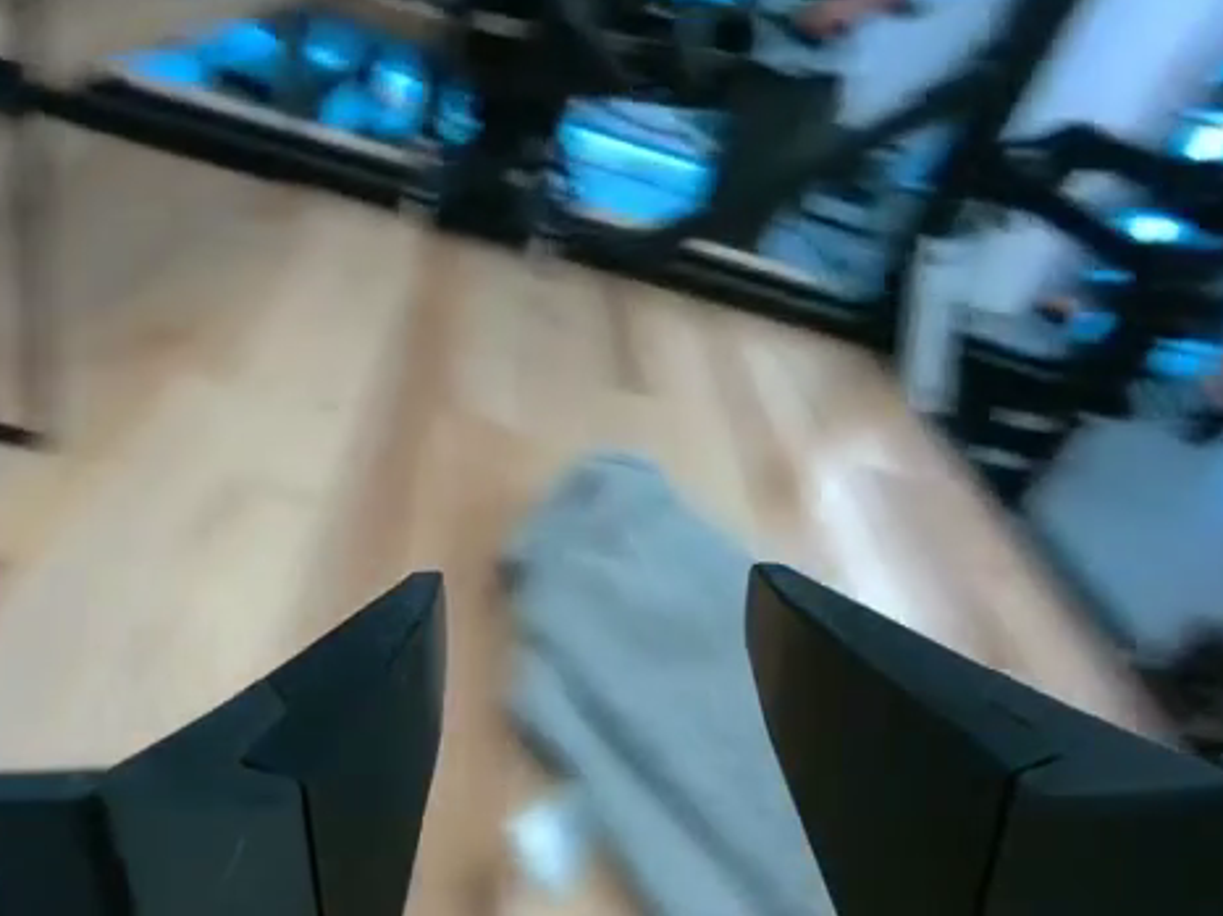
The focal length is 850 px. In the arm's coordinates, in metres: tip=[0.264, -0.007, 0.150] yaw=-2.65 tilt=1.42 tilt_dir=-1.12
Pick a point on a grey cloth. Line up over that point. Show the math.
Grey cloth: at (639, 709)
Going straight down, the gripper lands: below the picture
Error right in the picture: about 0.075 m
Error up in the picture: about 0.132 m
Picture right, in the arm's axes = (cos(yaw), sin(yaw)) = (cos(-2.65), sin(-2.65)) = (-0.882, -0.472)
Picture up, in the arm's axes = (-sin(yaw), cos(yaw)) = (0.472, -0.882)
Move = error right * picture right + error up * picture up = 0.075 * (-0.882, -0.472) + 0.132 * (0.472, -0.882) = (-0.004, -0.152) m
New position = tip + move = (0.264, -0.007) + (-0.004, -0.152) = (0.260, -0.159) m
Distance to move = sqrt((-0.004)^2 + (-0.152)^2) = 0.152 m
Lined up before the move (within 0.02 m)? 0.152 >= 0.02, so no
